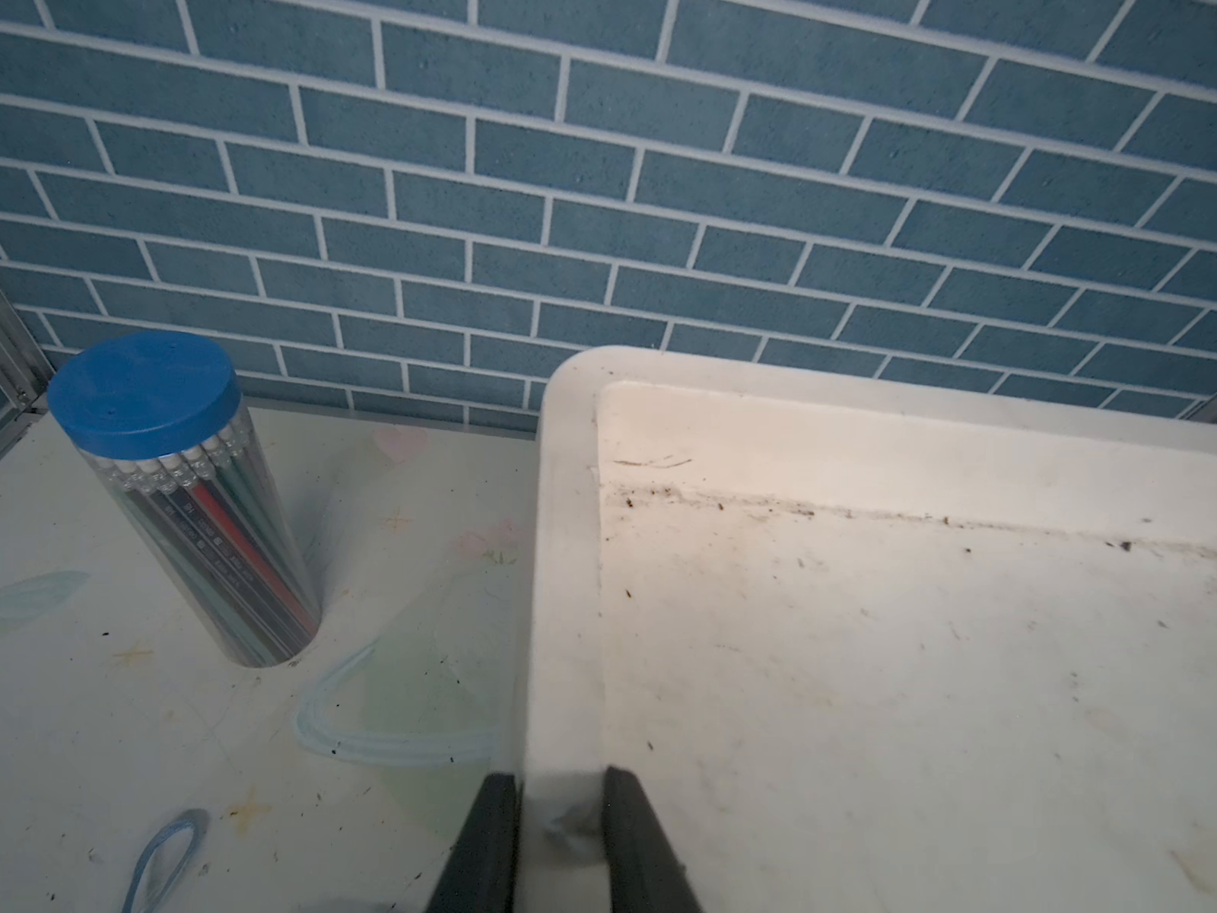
lens-to-blue-lidded pencil canister distance	0.216 meters.
the blue-lidded pencil canister size along longest axis	0.203 meters.
